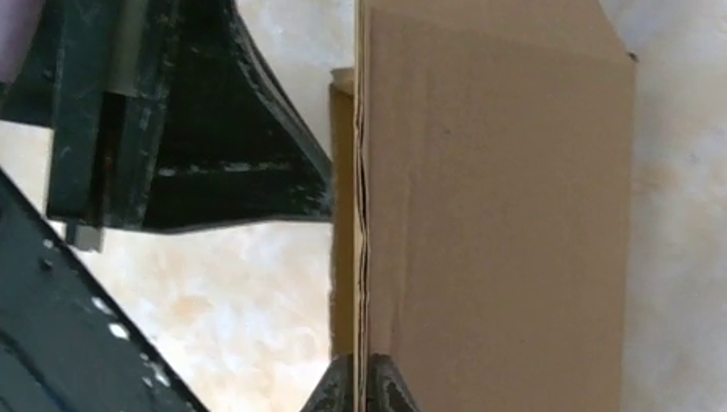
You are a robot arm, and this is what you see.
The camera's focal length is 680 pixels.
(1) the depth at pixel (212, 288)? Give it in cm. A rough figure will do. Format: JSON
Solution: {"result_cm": 32}
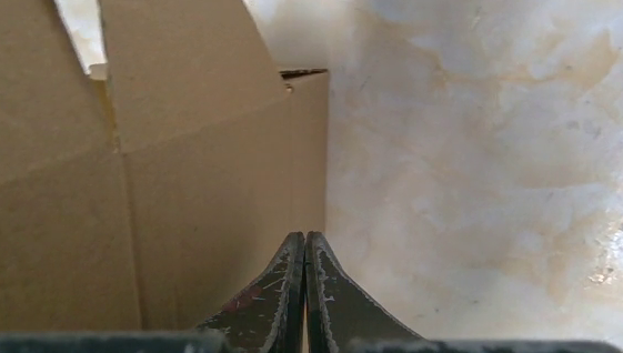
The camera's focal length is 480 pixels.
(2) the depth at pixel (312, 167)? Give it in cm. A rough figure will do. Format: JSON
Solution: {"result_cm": 20}
